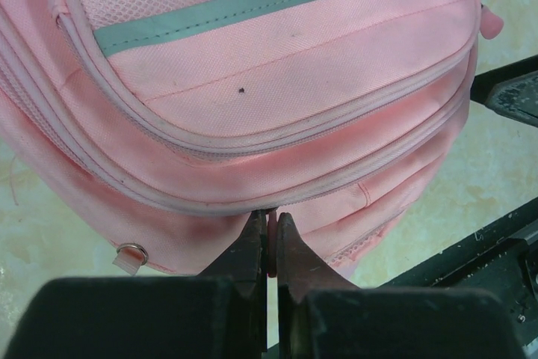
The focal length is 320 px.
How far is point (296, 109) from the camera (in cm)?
13.7
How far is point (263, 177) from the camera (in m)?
0.141
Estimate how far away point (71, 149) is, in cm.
11.4
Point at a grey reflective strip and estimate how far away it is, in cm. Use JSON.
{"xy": [169, 26], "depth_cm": 11.4}
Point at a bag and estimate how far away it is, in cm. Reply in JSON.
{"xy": [193, 112], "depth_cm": 12.1}
